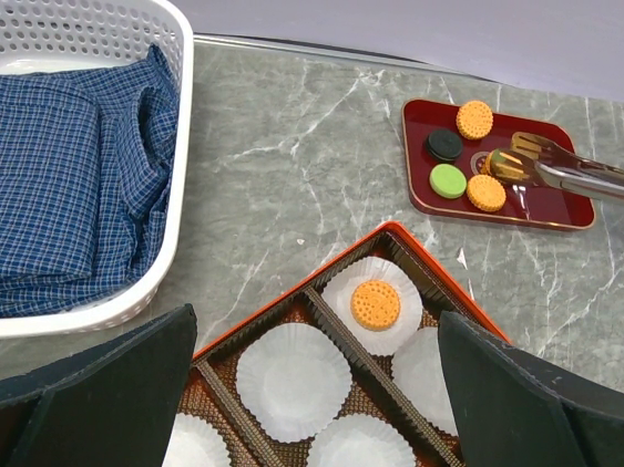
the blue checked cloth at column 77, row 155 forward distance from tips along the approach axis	23.1 cm.
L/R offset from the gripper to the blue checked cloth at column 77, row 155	22.1 cm to the left.
